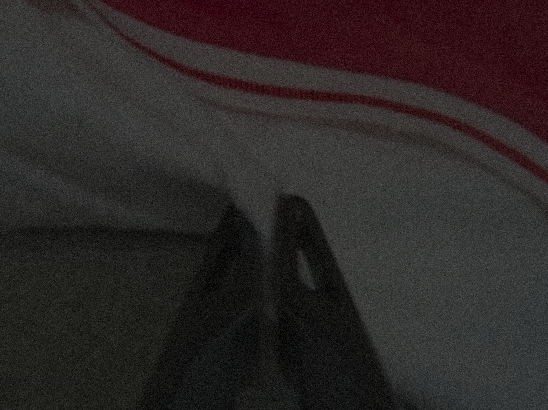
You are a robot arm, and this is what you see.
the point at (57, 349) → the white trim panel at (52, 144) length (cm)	3.4
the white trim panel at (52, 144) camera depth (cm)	9.4
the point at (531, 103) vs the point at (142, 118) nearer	point at (142, 118)
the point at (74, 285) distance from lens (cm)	10.2
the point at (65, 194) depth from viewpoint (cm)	9.9
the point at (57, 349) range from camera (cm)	9.7
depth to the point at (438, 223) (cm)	11.9
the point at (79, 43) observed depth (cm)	10.0
